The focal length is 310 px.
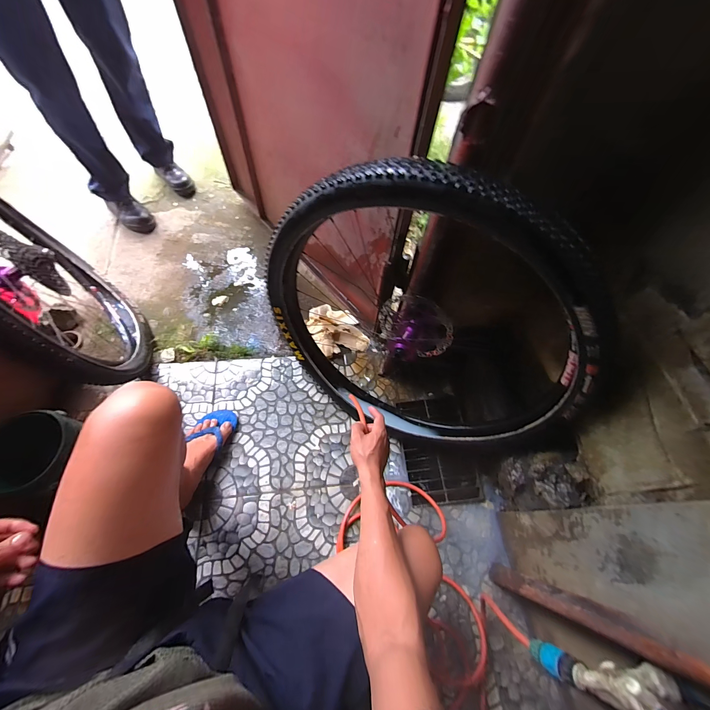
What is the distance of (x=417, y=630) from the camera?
0.40 metres

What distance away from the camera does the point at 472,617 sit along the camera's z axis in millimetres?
711

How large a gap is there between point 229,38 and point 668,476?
4.253ft

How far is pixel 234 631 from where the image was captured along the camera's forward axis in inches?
17.82

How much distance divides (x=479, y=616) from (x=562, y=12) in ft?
3.30

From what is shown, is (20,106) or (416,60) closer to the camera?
(416,60)

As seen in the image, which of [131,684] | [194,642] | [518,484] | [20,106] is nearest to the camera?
[131,684]

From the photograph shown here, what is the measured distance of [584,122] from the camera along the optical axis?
0.55m

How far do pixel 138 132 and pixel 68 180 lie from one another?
2.040ft

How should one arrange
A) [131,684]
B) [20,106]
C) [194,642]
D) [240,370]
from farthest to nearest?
[20,106], [240,370], [194,642], [131,684]

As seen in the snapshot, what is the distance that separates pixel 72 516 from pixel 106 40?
137.5cm

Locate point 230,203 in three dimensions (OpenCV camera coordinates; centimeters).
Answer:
(-54.9, -66.7, 135.4)

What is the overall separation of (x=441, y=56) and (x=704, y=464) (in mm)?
668

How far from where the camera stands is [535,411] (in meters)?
0.68

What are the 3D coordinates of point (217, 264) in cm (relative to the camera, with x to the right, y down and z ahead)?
(-54.1, -35.6, 120.5)

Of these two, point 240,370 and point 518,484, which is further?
point 240,370

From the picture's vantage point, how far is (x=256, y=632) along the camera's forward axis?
1.521ft

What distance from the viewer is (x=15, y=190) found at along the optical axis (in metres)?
1.28

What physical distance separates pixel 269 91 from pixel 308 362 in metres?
0.70

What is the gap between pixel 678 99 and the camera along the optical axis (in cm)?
45.5

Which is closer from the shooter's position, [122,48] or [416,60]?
[416,60]

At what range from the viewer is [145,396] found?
1.385 ft

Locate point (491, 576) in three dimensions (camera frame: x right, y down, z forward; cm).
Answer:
(33.8, 54.9, 76.0)
